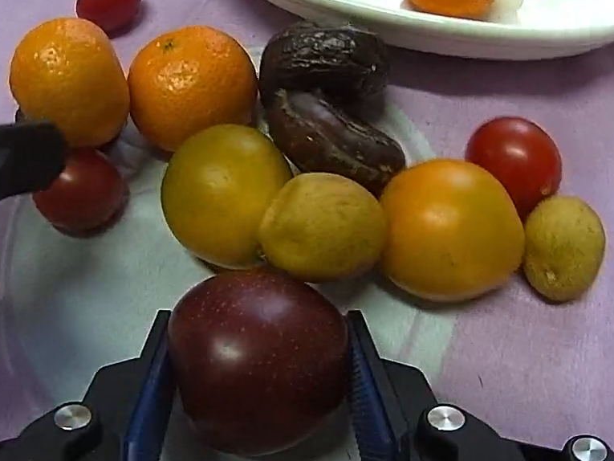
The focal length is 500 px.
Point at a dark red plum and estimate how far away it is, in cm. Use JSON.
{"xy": [259, 360], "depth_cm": 9.1}
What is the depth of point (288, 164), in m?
0.14
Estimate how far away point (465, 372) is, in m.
0.12
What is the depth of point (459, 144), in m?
0.16
